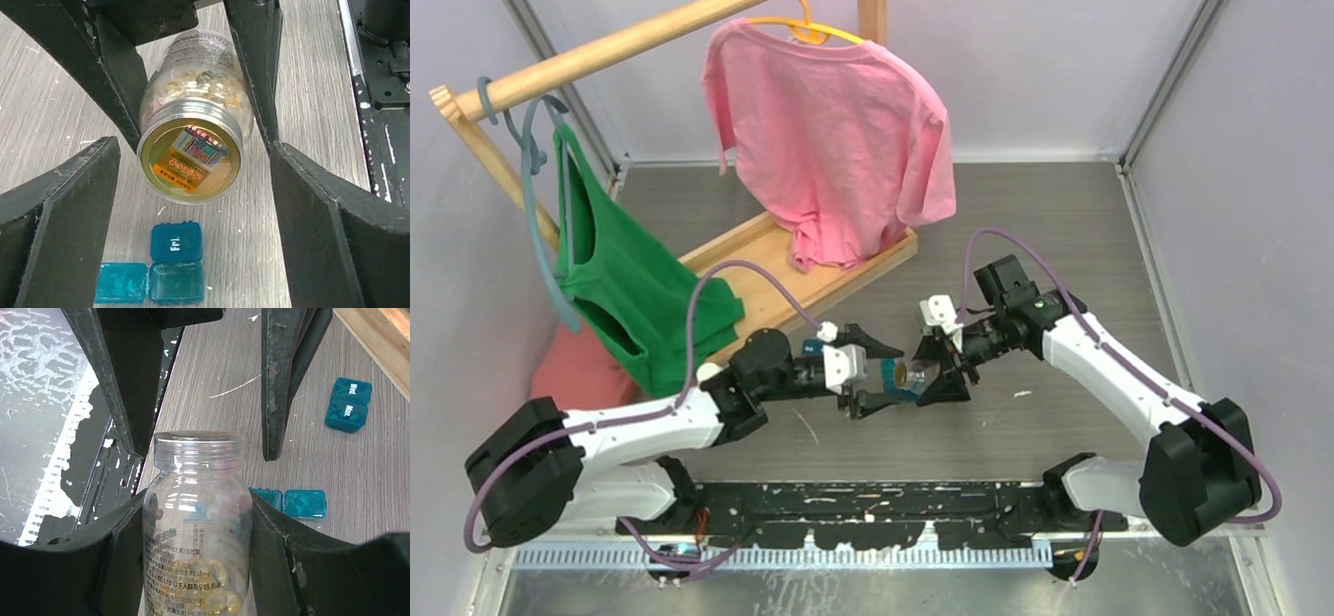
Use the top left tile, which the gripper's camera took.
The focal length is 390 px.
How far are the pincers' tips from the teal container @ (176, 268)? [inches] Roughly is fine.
Around 7 in

